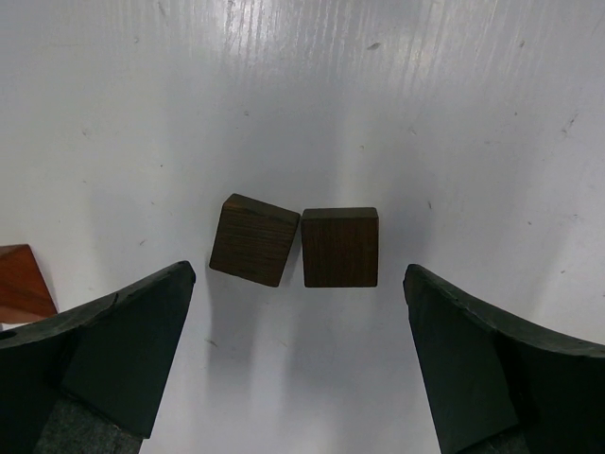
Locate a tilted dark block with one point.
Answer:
[253,240]

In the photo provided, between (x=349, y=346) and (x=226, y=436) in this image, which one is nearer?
(x=349, y=346)

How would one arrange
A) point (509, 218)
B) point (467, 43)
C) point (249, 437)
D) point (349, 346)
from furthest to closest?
1. point (249, 437)
2. point (349, 346)
3. point (509, 218)
4. point (467, 43)

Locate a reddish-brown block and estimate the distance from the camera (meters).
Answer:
[19,284], 0.168 meters

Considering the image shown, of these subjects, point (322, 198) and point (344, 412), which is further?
point (344, 412)

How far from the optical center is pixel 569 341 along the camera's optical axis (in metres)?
0.074

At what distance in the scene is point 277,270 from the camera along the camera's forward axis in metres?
0.149

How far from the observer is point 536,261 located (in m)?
0.154

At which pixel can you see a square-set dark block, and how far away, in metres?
(340, 248), 0.144 metres

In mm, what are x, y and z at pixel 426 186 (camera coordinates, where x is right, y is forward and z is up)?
(46, 146, 15)

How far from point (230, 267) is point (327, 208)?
46 millimetres

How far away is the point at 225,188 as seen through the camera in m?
0.153

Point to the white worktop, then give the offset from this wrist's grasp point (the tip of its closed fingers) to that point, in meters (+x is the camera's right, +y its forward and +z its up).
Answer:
[425, 95], offset (0.047, -0.015, 0.066)

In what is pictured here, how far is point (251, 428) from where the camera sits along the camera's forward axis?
0.656ft

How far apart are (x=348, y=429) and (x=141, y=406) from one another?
125mm

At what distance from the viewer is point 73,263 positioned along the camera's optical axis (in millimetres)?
171

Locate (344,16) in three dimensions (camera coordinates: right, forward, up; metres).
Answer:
(0.012, 0.128, 0.072)

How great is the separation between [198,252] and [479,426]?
12.4cm

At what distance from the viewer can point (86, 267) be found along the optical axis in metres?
0.171

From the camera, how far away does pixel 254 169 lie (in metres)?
0.149
